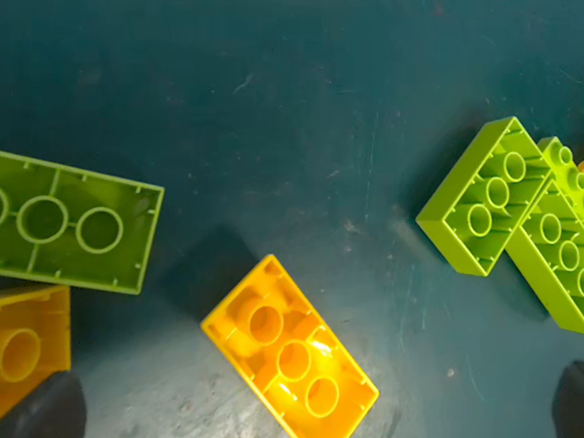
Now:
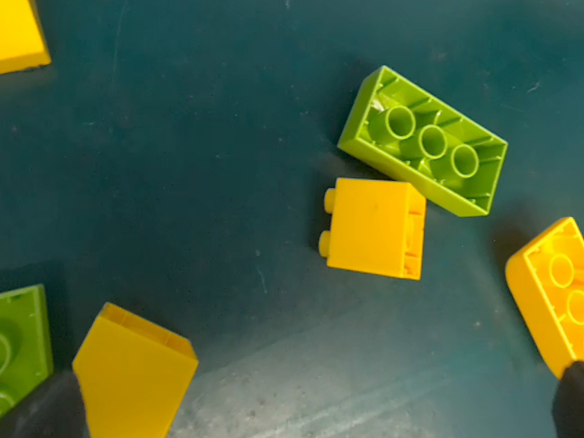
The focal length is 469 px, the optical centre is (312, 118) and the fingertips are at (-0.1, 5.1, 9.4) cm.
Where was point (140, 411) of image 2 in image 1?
out of view
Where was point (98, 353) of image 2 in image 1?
out of view
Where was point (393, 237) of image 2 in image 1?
out of view
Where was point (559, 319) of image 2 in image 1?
[264, 388]
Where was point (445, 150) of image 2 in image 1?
[65, 226]
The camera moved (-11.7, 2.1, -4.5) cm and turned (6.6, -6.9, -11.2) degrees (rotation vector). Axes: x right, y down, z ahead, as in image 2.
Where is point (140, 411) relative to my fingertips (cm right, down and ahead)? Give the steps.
Same point in image 1: out of view, so can't triangulate
Depth by eye ≈ 13.3 cm
Right of the camera ≈ -4.9 cm
Down from the camera ≈ 7.7 cm
Offset = (right, down, depth) - fingertips = (-4.9, 7.7, 13.3) - (-0.1, 5.1, 9.4) = (-4.8, 2.6, 3.9) cm
Between the fingers? no
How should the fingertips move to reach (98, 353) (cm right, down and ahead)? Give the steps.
Same point in image 1: out of view, so can't triangulate
Depth by eye ≈ 13.1 cm
Right of the camera ≈ -6.0 cm
Down from the camera ≈ 6.1 cm
Offset = (right, down, depth) - fingertips = (-6.0, 6.1, 13.1) - (-0.1, 5.1, 9.4) = (-5.9, 1.0, 3.7) cm
Between the fingers? no
